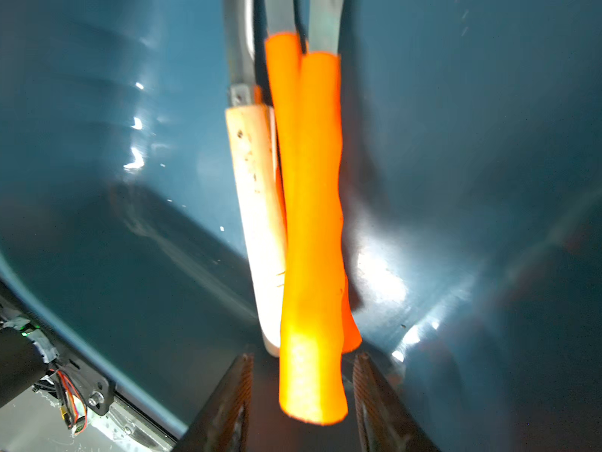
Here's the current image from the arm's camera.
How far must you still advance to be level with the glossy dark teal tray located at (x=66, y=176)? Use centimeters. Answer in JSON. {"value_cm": 7.9}
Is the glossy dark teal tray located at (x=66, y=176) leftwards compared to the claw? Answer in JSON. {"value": true}
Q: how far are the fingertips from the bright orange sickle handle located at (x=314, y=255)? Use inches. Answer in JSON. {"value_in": 1.6}
